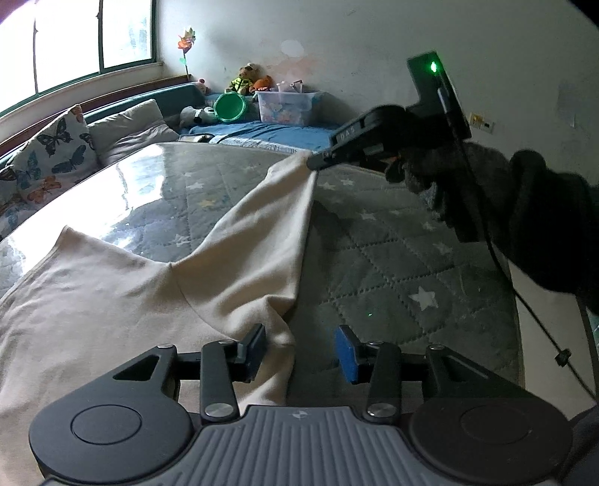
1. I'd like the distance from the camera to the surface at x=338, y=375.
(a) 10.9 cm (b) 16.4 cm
b
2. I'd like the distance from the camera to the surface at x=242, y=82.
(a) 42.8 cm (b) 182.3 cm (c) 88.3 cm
b
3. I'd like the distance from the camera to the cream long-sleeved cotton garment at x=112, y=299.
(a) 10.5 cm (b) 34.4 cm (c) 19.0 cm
c
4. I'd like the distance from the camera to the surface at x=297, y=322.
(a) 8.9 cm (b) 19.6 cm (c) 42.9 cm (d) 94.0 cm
b
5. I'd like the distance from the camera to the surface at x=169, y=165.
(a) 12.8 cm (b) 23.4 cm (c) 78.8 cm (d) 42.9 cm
d
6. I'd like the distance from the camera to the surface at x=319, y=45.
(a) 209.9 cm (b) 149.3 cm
b
